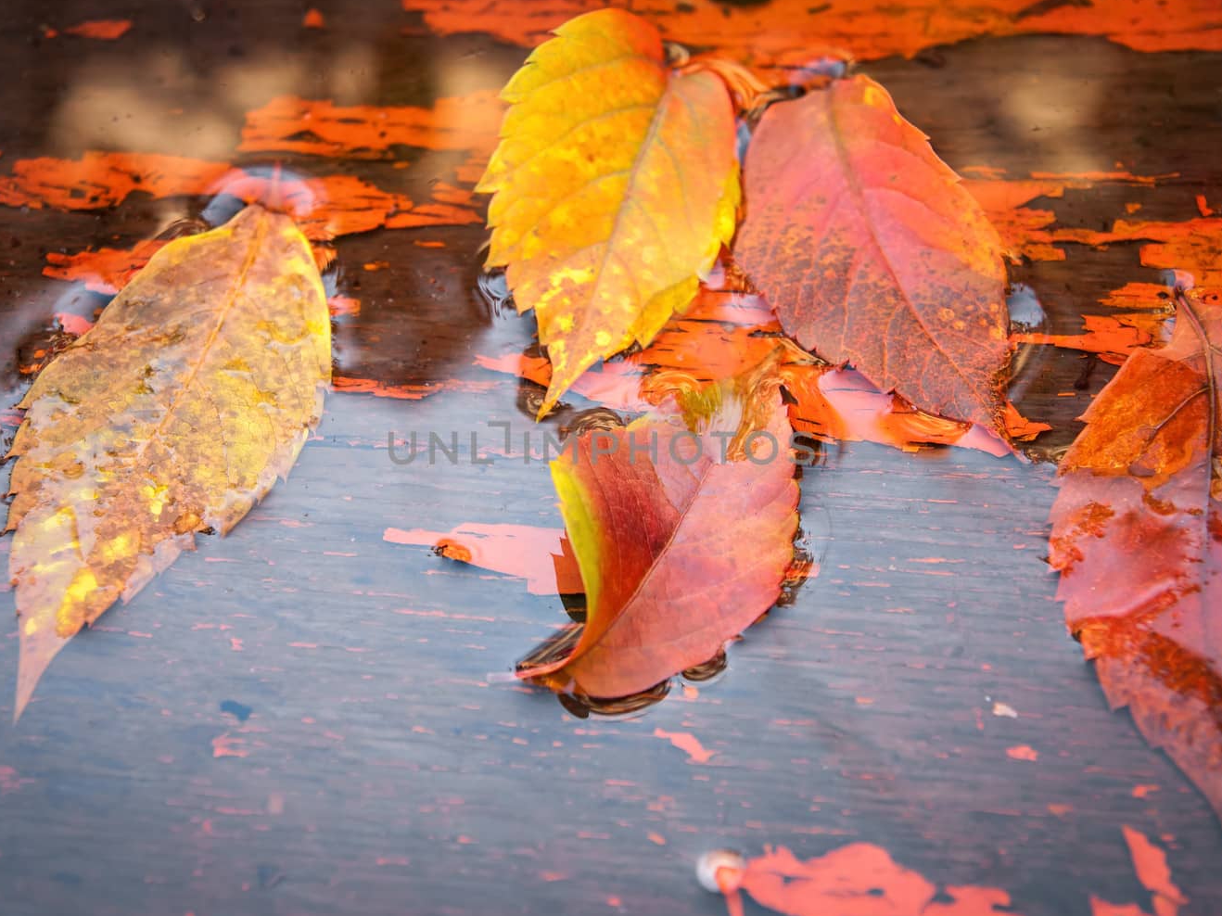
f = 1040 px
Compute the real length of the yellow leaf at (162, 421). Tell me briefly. Roughly 0.087m.
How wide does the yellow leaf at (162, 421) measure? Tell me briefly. 0.038m, roughly.
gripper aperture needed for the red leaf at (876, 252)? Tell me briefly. Something like 0.036m.
